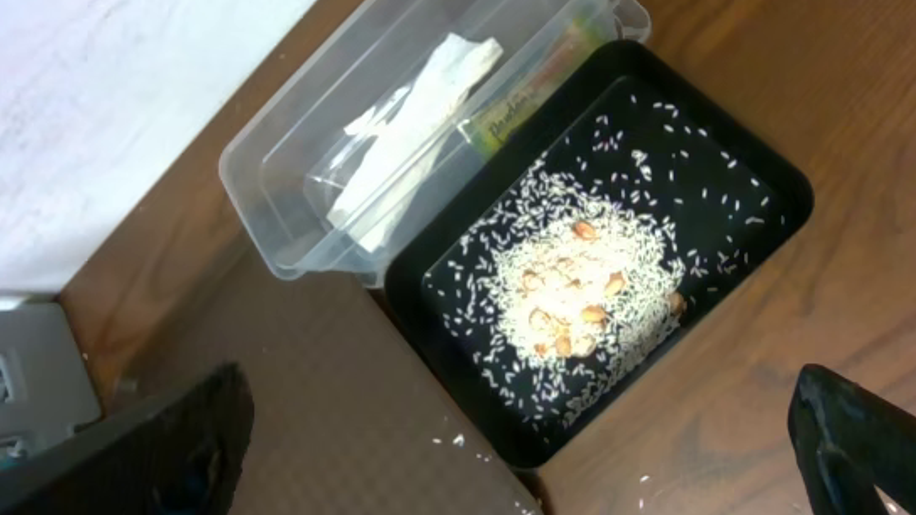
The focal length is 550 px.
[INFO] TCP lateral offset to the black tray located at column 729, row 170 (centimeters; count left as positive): -15.1
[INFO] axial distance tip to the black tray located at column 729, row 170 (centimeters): 29.3
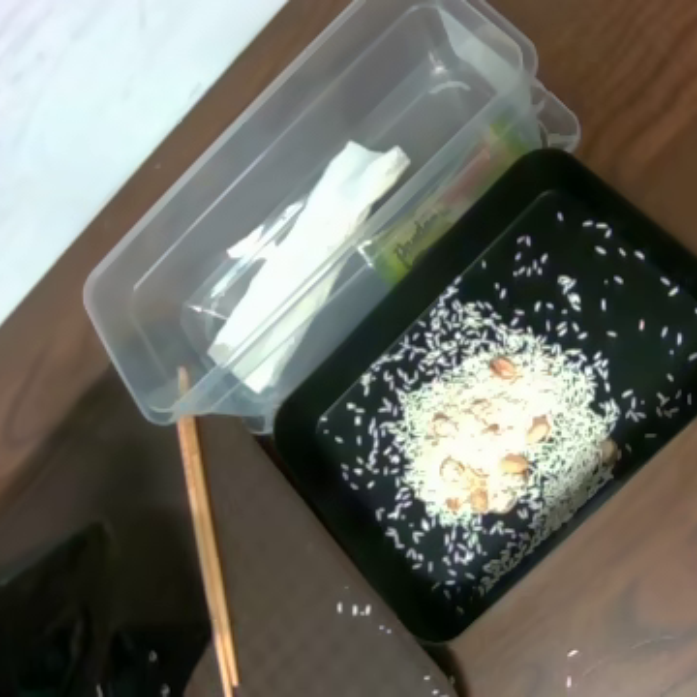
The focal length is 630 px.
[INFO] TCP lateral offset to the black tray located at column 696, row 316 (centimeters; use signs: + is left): -16.4
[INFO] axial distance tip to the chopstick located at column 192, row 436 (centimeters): 34.4
